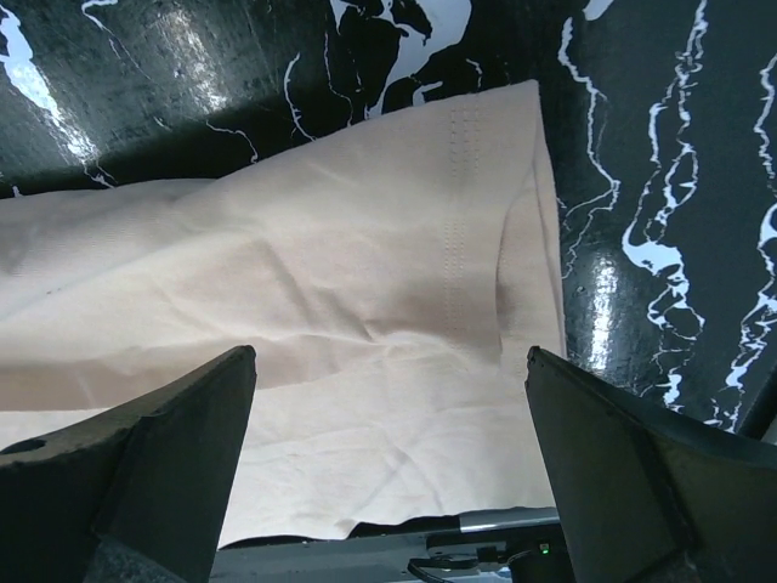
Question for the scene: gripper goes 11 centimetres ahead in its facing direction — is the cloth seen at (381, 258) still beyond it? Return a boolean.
false
